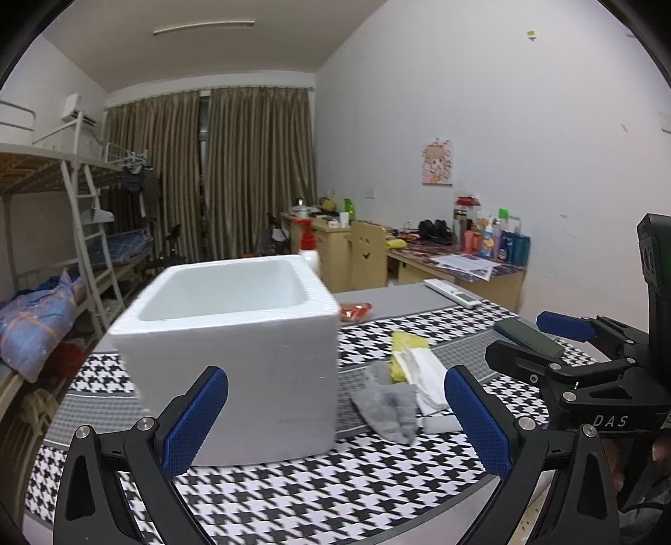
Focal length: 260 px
<question>what depth is the spot at pixel 319,70 at
Options: 3.22 m | 5.71 m</question>
<answer>3.22 m</answer>
<question>Is the camera closer to the spot at pixel 271,187 than to the spot at pixel 412,385?
Options: Yes | No</question>
<answer>No</answer>
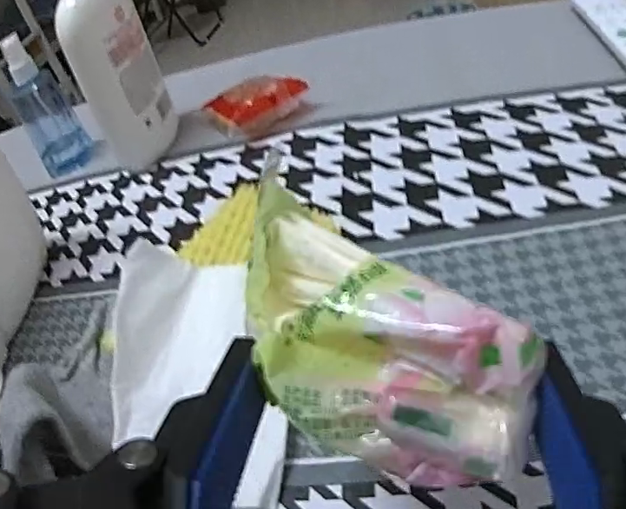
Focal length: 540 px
<question>what depth is the spot at pixel 565,116 at
Options: 0.30 m | 0.14 m</question>
<answer>0.30 m</answer>
<question>Is the camera closer to the spot at pixel 225,257 than to the spot at pixel 40,32?
Options: No | Yes</question>
<answer>Yes</answer>
